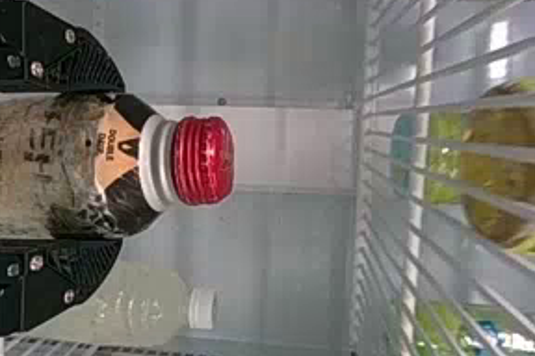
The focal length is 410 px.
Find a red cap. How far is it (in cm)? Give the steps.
Location: (203, 165)
Edge pixels: (203, 119), (203, 203)
Size in the image = 203 − 119 = 84 px
Physical size ≈ 2.9 cm
Depth = focal length × physical size ÷ size in the image = 410 × 2.9 ÷ 84 = 14.2 cm
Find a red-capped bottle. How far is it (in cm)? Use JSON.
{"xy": [69, 165], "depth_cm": 13.2}
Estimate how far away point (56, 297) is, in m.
0.13
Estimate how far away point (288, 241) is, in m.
0.44
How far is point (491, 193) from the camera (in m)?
0.14
